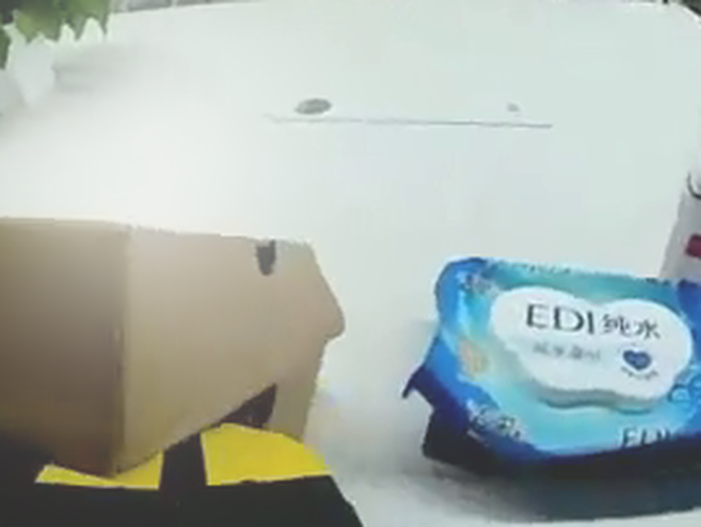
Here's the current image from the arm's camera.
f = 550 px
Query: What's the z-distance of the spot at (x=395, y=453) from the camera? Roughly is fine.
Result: approx. 25 cm
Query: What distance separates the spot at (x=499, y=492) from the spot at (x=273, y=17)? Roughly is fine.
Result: approx. 88 cm
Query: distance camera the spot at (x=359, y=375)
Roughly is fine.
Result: approx. 29 cm
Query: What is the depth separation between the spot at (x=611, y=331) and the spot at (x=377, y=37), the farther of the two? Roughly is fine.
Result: approx. 51 cm
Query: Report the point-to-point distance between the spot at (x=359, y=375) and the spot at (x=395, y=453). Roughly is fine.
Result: approx. 5 cm
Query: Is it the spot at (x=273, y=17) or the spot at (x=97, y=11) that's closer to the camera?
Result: the spot at (x=97, y=11)
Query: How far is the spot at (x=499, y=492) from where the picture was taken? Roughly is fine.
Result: approx. 23 cm
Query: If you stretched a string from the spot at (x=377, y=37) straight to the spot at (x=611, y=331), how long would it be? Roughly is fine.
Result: approx. 63 cm
